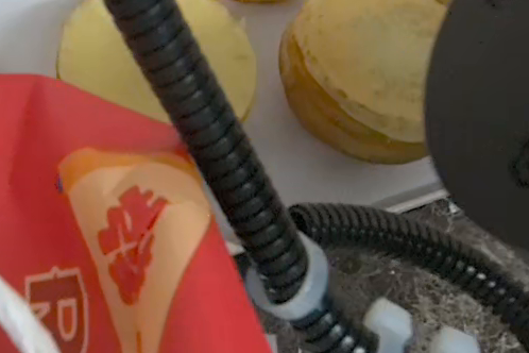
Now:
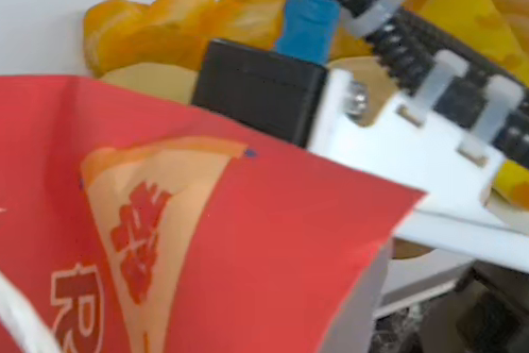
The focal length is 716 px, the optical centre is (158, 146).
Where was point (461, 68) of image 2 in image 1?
moved
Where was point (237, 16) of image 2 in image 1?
out of view
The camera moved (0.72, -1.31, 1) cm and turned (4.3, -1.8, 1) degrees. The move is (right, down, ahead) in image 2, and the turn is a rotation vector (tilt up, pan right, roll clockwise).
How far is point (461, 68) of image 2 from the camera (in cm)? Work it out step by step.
Same point in image 1: it moved, so can't triangulate
Depth ≈ 14.2 cm
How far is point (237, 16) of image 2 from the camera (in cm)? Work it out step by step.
Same point in image 1: out of view, so can't triangulate
Depth ≈ 37.8 cm
